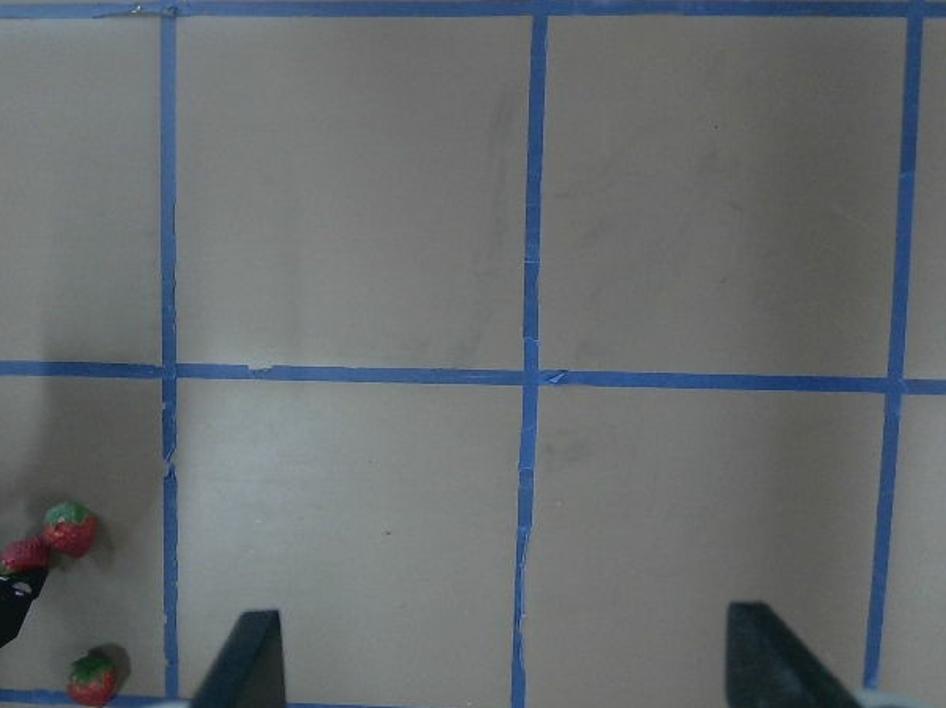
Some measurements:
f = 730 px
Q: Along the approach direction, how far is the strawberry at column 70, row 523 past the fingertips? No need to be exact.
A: 31 cm
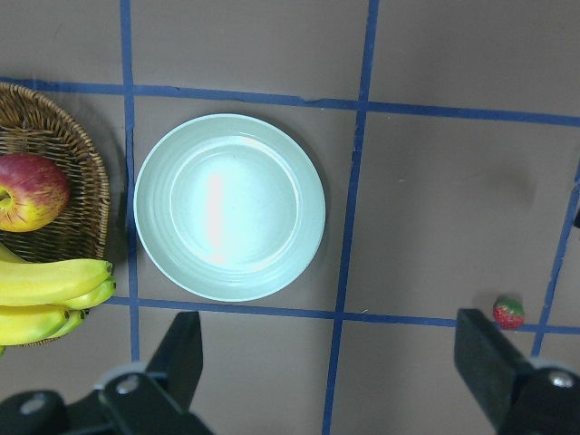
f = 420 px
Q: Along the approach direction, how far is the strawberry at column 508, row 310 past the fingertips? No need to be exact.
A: 29 cm
